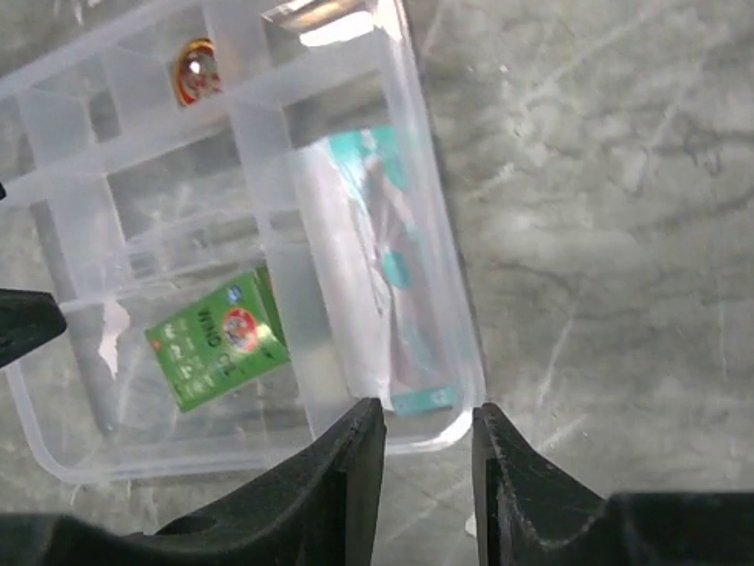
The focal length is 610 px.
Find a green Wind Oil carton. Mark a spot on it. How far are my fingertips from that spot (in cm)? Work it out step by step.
Where the fingertips would meet: pixel (438, 409), depth ≈ 14.9 cm
Green Wind Oil carton: pixel (218, 344), depth ≈ 21.2 cm
Forward = object depth - fingertip depth = 21.2 - 14.9 = 6.3 cm
Right of the fingertips ≈ -7.8 cm
Down from the fingertips ≈ -1.6 cm
Straight-line distance = sqrt(forward^2 + right^2 + down^2) = sqrt(6.3^2 + (-7.8)^2 + (-1.6)^2) = 10.2 cm
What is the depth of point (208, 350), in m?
0.213
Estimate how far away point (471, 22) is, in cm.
17.9
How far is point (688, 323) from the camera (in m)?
0.174
